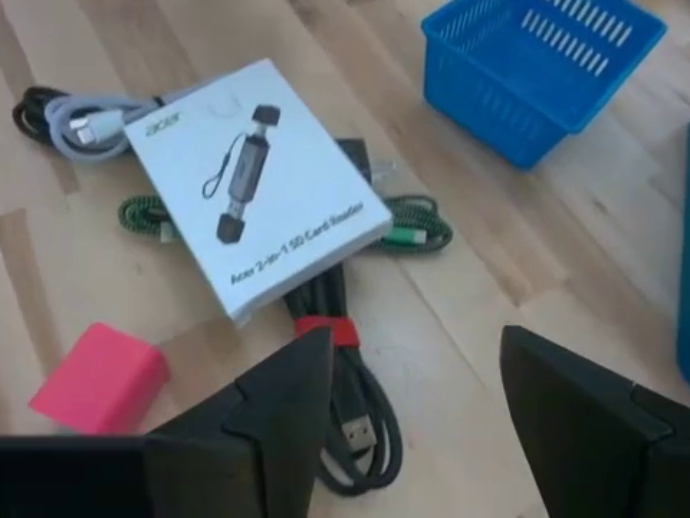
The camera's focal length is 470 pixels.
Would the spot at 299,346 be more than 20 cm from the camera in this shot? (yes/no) No
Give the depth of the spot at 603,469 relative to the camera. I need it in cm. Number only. 6.5
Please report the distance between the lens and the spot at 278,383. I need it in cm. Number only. 7.6
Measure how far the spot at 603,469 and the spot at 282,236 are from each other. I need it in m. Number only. 0.164
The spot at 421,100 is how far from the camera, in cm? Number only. 32.7
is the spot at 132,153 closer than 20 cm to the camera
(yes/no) No
